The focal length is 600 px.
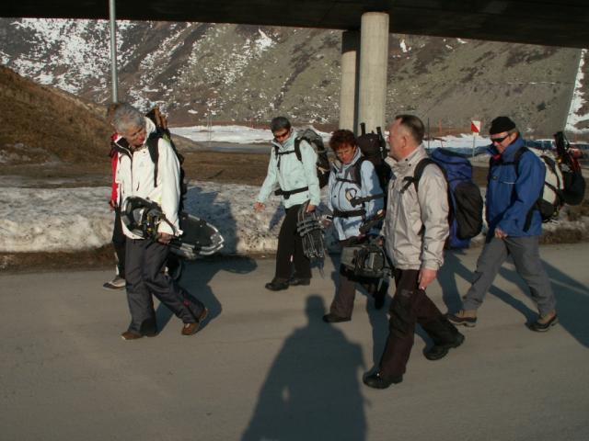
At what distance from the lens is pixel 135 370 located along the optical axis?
431 cm

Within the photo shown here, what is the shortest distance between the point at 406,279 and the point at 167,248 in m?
1.94

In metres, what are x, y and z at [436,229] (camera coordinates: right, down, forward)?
(0.93, 0.06, 3.94)

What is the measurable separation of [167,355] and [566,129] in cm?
7021

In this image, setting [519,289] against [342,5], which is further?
[342,5]

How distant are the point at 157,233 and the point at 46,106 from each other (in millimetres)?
22823

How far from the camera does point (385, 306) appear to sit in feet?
20.0

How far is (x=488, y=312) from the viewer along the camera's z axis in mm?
5945

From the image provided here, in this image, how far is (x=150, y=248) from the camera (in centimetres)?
479

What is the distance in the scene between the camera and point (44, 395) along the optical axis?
3.90 metres

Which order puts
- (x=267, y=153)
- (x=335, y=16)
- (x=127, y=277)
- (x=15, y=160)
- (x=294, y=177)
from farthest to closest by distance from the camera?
(x=267, y=153) > (x=335, y=16) > (x=15, y=160) > (x=294, y=177) > (x=127, y=277)

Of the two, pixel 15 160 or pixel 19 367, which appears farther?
pixel 15 160

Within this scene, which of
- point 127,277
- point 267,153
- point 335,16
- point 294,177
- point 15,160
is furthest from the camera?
point 267,153

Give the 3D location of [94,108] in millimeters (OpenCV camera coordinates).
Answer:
(-10181, -5687, 30578)

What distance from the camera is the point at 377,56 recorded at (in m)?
21.6

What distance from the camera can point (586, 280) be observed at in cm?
718

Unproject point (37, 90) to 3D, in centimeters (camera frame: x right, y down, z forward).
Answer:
(-1116, -565, 2609)

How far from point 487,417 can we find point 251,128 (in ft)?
235

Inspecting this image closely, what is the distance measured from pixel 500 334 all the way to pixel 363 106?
17214 mm

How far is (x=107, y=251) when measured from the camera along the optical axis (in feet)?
25.0

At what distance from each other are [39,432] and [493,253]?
400cm

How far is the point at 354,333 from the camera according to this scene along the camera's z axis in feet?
17.1
